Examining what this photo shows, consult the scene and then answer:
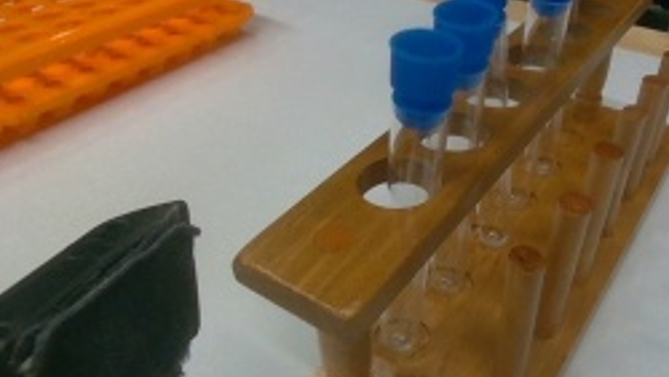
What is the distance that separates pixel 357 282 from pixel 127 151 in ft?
0.808

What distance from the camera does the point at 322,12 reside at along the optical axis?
48.2 cm

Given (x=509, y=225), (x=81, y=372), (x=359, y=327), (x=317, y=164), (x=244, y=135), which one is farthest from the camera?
(x=244, y=135)

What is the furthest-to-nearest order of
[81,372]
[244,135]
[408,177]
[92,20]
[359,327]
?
[92,20], [244,135], [408,177], [359,327], [81,372]

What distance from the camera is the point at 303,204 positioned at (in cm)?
14.8

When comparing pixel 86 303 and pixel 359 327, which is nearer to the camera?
pixel 86 303

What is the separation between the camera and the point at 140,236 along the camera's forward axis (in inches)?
3.10

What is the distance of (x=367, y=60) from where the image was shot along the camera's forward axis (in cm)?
40.5

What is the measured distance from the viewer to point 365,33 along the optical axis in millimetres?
441

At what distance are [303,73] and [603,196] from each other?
255 millimetres

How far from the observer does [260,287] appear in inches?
5.23

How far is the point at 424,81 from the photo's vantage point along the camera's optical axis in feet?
0.406

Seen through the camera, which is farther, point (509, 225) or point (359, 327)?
point (509, 225)

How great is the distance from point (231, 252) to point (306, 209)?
0.411 feet

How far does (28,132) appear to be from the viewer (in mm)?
362

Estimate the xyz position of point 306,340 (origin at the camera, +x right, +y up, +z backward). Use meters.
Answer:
(-0.010, -0.057, -0.220)

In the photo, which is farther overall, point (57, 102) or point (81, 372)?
point (57, 102)

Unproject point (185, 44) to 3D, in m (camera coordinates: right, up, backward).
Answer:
(-0.098, 0.097, -0.408)

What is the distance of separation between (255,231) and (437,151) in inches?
5.87

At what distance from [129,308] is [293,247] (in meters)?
0.063

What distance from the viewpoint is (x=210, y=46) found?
1.445ft

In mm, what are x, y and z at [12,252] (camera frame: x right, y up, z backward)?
(-141, -29, -278)

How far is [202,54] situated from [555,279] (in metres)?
0.331
